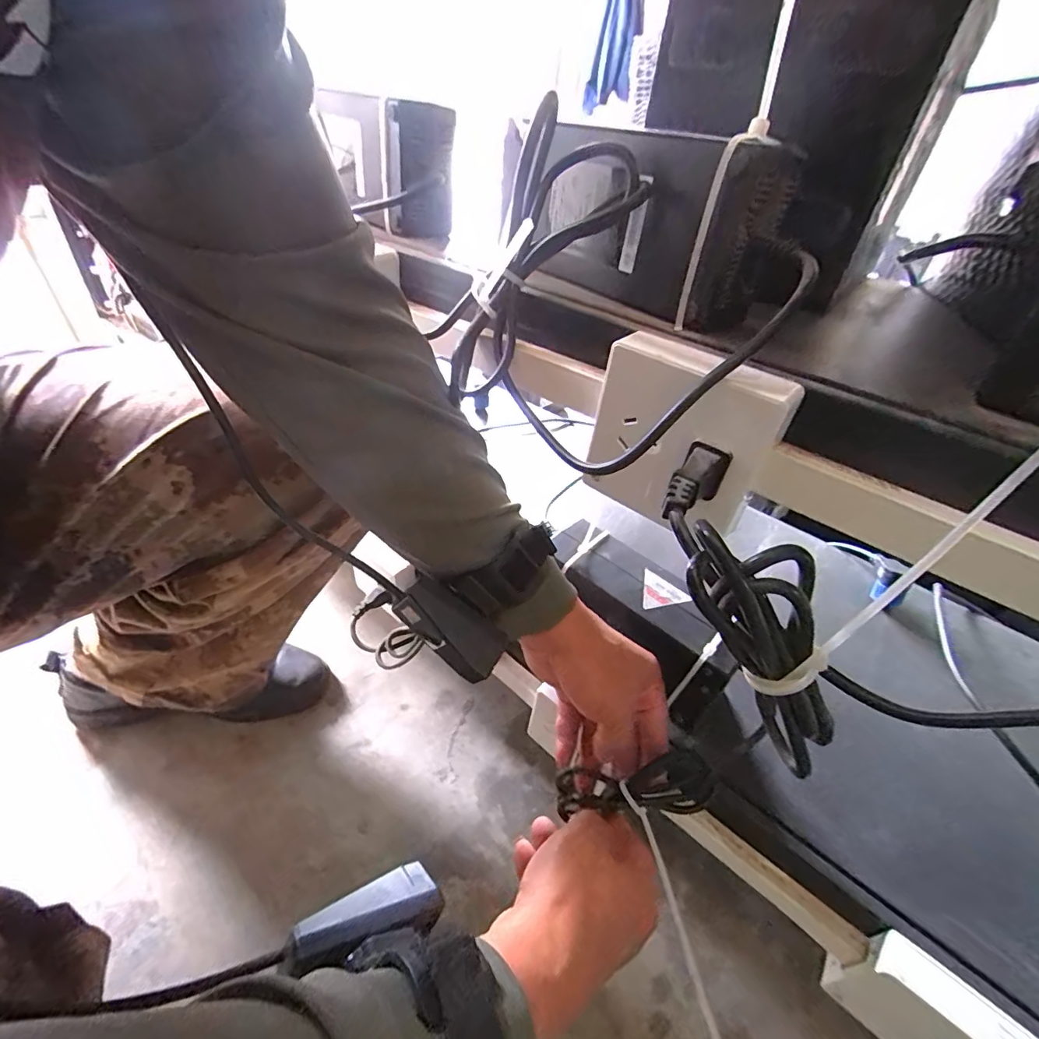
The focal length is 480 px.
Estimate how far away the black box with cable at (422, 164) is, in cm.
34.7
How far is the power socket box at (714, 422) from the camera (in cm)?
24.5
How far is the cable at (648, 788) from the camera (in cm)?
35.2
